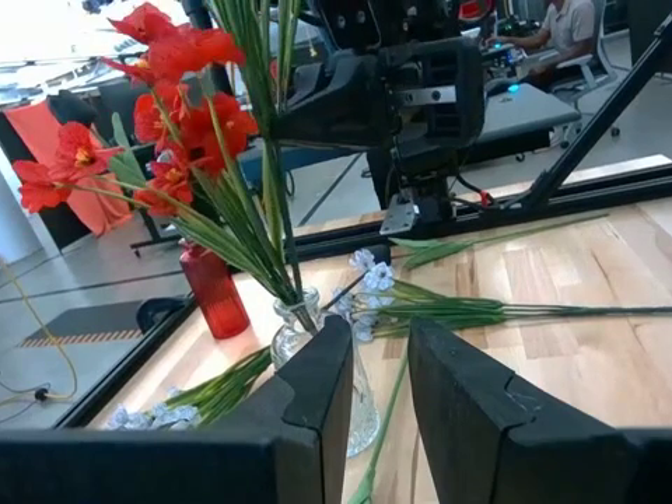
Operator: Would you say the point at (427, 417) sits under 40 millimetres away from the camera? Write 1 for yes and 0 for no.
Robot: 0
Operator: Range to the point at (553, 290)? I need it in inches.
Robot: 18.2
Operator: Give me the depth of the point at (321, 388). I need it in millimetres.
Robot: 69
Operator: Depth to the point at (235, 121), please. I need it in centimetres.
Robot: 25.5
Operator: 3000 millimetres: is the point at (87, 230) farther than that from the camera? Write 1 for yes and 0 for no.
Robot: 1
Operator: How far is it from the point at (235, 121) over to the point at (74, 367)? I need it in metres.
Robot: 2.889
